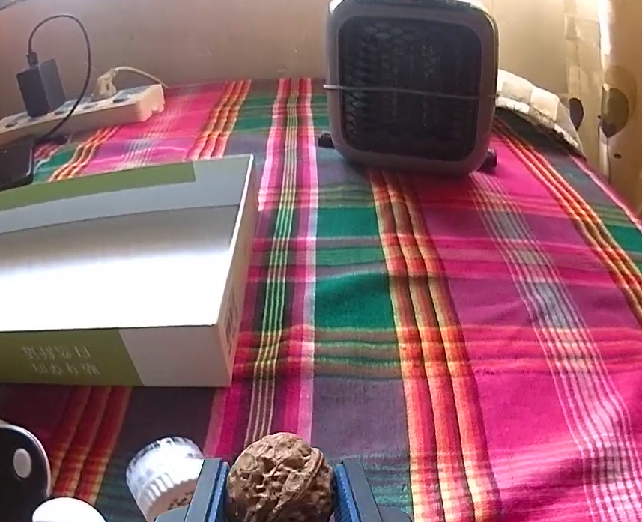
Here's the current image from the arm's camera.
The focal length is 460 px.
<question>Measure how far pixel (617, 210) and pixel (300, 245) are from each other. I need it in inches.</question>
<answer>Roughly 10.1 inches</answer>
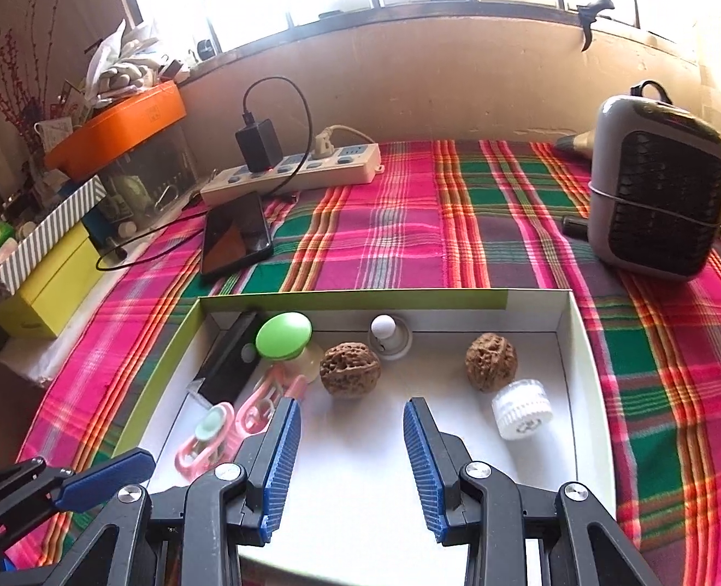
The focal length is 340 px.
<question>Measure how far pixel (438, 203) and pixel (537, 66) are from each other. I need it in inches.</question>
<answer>Roughly 12.3 inches</answer>
